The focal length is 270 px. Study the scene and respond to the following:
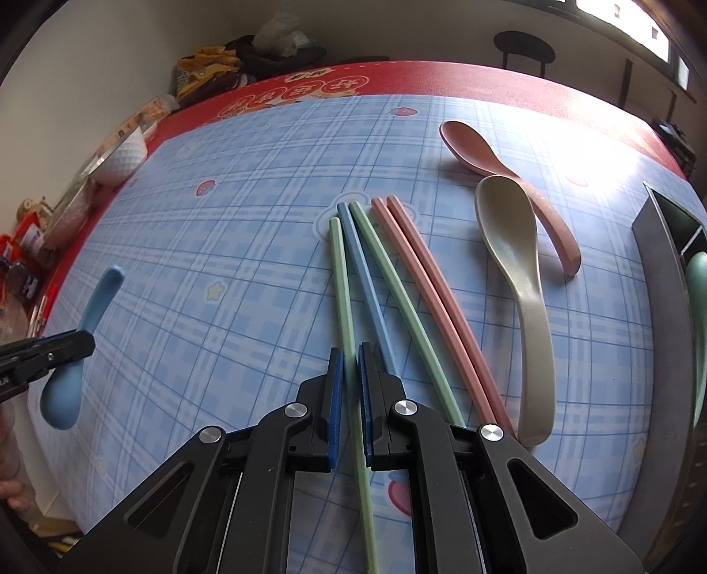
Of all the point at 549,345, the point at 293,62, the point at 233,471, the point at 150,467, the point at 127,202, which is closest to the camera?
the point at 233,471

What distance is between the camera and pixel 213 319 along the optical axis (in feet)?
0.52

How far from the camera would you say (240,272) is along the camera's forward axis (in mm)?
172

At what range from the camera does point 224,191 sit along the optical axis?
0.751ft

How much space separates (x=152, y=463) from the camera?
11.6 cm

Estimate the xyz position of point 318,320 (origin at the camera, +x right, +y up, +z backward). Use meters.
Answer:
(-0.016, -0.014, -0.143)

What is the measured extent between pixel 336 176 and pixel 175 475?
0.685 ft

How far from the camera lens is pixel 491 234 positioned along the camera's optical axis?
0.13 m

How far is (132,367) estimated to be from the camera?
155mm

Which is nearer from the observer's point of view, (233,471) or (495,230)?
(233,471)

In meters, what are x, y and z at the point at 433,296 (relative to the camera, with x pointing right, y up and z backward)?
(0.041, -0.001, -0.129)

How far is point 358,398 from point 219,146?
34.7 cm

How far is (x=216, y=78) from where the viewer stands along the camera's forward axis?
0.59 metres

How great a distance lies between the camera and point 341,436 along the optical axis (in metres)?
0.11

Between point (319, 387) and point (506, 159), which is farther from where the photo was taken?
point (506, 159)

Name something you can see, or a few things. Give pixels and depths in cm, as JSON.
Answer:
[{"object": "pink chopstick", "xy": [424, 283], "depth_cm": 13.4}]

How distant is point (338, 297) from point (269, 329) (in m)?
0.04

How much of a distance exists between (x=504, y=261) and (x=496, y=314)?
28 mm
